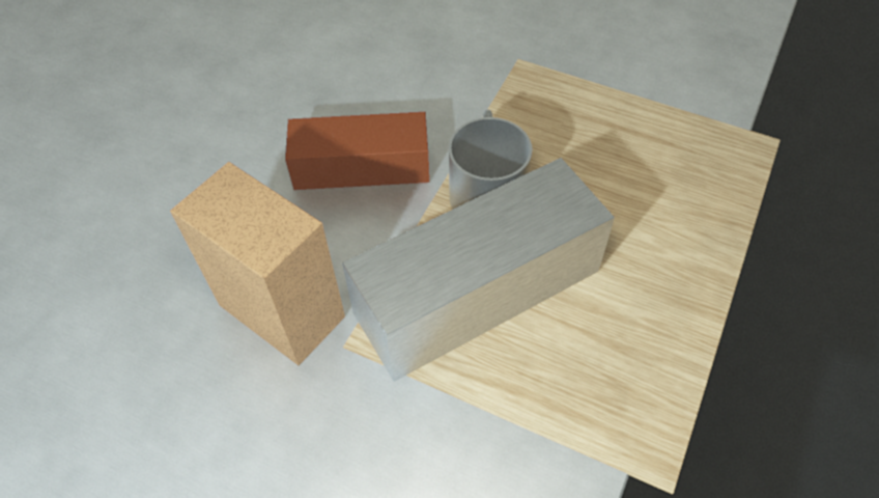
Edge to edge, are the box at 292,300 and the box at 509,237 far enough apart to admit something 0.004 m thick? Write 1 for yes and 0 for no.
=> 1
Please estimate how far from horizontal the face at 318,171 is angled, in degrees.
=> 90 degrees
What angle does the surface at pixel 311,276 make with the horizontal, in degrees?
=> 90 degrees
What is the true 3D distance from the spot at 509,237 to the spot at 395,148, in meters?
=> 0.183 m
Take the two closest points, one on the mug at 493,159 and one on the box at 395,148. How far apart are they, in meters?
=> 0.024 m
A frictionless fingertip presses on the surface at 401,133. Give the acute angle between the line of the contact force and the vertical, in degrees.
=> 0 degrees
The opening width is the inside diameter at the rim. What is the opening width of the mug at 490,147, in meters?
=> 0.078 m
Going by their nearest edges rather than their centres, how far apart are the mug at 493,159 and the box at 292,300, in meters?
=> 0.163 m
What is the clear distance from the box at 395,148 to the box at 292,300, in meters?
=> 0.093 m
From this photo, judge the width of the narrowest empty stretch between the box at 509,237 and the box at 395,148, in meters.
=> 0.104 m
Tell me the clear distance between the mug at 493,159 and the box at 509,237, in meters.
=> 0.014 m
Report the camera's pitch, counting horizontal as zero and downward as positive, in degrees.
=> 56 degrees
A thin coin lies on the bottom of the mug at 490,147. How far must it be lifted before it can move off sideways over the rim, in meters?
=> 0.075 m
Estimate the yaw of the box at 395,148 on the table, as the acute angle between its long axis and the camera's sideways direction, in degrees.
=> 3 degrees
